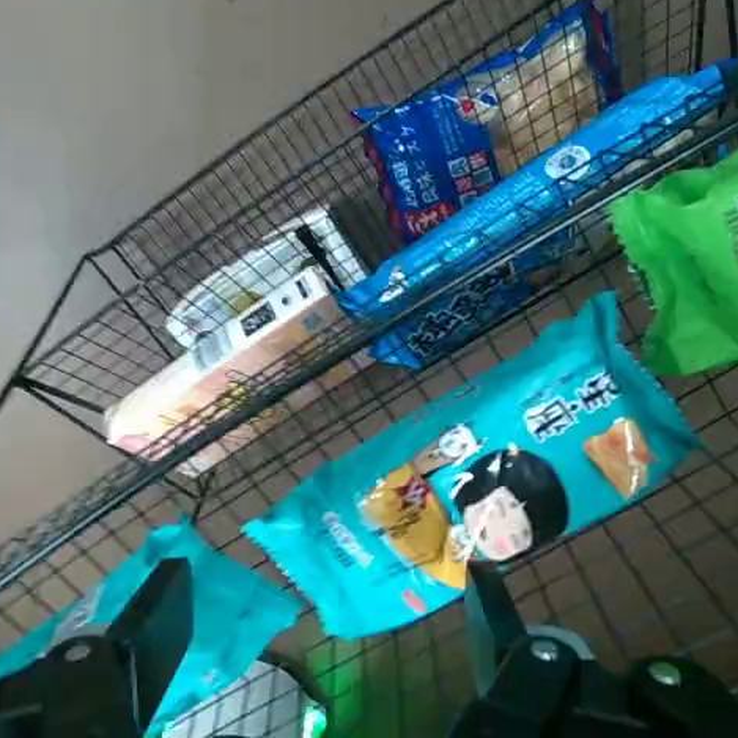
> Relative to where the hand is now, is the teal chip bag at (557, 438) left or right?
right
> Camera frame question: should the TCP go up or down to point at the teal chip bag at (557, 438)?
up
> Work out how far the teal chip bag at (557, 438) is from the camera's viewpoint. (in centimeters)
15.8 cm
